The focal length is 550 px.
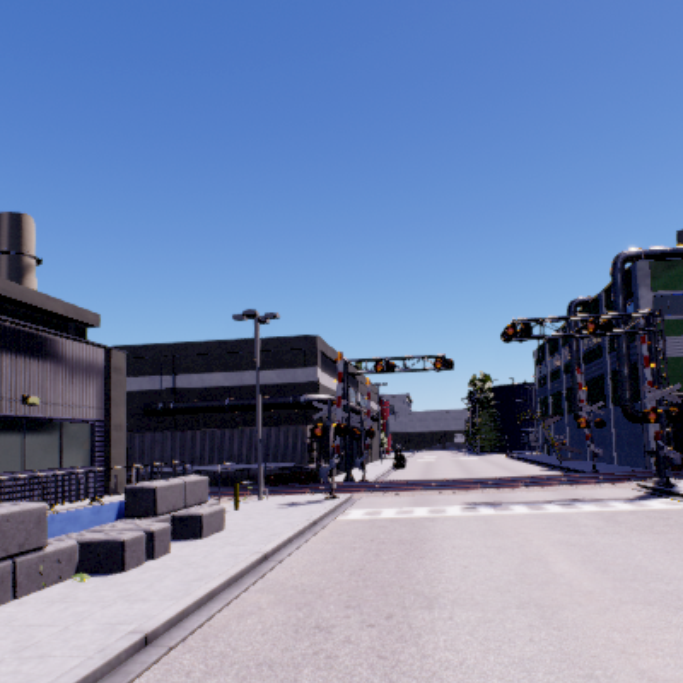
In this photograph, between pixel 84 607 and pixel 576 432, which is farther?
pixel 576 432

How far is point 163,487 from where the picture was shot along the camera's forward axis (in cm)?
1720

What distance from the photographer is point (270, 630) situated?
8.92 m

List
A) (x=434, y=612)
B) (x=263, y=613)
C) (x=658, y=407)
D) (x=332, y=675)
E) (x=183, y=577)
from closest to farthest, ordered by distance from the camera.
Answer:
1. (x=332, y=675)
2. (x=434, y=612)
3. (x=263, y=613)
4. (x=183, y=577)
5. (x=658, y=407)

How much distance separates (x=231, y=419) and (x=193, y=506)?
73.6 ft

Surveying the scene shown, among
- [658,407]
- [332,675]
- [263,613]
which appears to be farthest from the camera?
[658,407]

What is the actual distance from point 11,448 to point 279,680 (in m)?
11.7

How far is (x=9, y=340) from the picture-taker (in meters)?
15.7

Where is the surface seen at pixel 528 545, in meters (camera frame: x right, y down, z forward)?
(5.29, 5.80, 14.44)

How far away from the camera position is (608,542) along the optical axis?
14214 millimetres

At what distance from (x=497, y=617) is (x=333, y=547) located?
789cm

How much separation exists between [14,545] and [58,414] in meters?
6.46

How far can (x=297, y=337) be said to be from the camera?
136 feet

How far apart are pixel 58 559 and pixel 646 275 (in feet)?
128

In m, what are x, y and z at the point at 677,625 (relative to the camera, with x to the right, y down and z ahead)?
(5.31, 4.51, 7.71)

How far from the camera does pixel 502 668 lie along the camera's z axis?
6.72 metres

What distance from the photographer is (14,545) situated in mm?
11281

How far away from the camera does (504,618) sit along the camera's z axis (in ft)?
28.3

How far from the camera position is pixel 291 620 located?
9.38m

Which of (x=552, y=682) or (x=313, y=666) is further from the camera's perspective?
(x=313, y=666)

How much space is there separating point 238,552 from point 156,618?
568 centimetres

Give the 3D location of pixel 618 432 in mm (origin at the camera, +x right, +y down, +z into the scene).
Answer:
(22890, 7629, 42314)

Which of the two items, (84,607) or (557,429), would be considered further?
(557,429)
